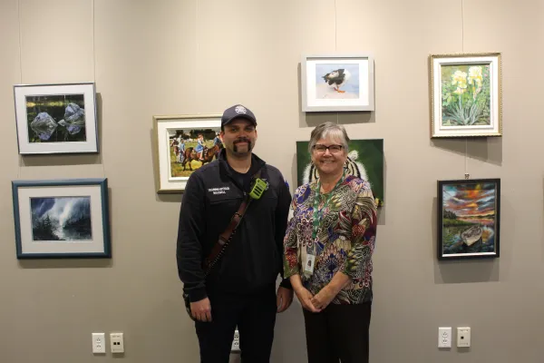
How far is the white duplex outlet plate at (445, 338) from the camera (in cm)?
184.5
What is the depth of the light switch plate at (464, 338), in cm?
184.2
